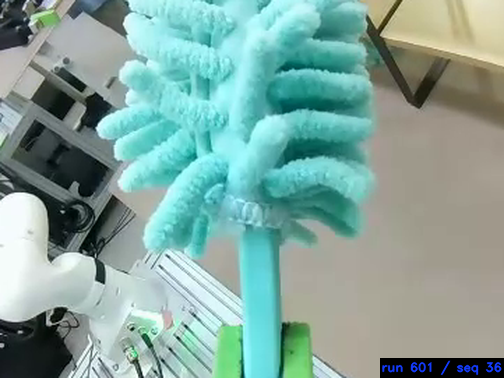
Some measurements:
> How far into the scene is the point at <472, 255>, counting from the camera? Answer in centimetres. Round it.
60
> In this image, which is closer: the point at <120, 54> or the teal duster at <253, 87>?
teal duster at <253, 87>
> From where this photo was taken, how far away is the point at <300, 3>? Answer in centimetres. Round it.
11
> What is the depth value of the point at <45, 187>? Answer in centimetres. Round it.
229
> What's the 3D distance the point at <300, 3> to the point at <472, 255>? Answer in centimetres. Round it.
57
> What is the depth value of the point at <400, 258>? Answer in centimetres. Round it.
65
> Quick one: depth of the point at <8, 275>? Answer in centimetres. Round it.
78
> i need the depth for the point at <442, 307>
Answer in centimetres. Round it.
59
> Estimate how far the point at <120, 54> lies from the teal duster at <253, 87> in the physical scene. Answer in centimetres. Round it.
344
